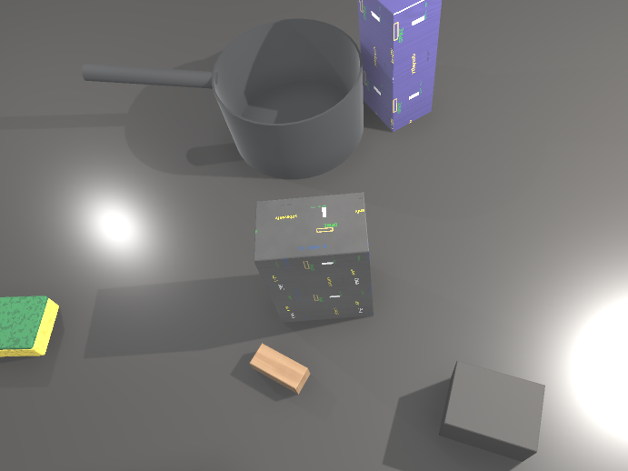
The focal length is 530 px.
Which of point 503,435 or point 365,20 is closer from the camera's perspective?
point 503,435

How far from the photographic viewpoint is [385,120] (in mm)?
762

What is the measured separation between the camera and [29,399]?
62.6cm

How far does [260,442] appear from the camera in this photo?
0.569 meters

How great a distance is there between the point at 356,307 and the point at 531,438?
219 millimetres

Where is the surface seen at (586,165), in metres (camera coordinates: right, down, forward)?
(0.366, -0.095, 0.693)

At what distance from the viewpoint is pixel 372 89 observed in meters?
0.749

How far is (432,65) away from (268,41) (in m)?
0.241

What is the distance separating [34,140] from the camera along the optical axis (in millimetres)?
840

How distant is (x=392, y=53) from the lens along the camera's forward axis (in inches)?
25.19

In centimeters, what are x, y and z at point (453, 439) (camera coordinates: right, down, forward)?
(14.3, 21.0, 54.3)

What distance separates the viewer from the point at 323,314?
0.615 metres

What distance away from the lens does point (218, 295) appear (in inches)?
26.11

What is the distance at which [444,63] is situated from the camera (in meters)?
0.820

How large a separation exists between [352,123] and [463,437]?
405 mm

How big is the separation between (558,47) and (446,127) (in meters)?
0.242

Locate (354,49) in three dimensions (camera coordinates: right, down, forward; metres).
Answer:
(0.055, -0.250, 0.702)

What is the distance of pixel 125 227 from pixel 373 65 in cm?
40.4

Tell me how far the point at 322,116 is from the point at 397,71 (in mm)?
119
